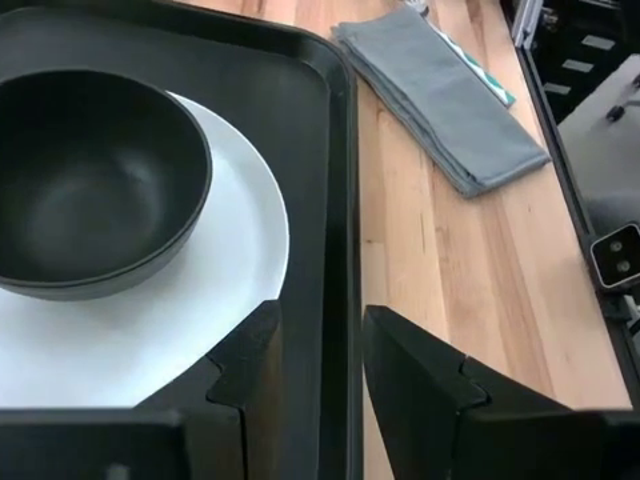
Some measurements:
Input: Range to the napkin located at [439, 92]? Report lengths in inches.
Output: 18.0 in
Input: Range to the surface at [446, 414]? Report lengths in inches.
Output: 2.5 in
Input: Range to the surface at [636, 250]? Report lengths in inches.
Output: 13.7 in
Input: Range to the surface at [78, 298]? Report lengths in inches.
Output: 8.6 in
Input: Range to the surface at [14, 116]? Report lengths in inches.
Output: 9.8 in
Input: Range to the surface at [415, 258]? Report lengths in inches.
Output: 13.7 in
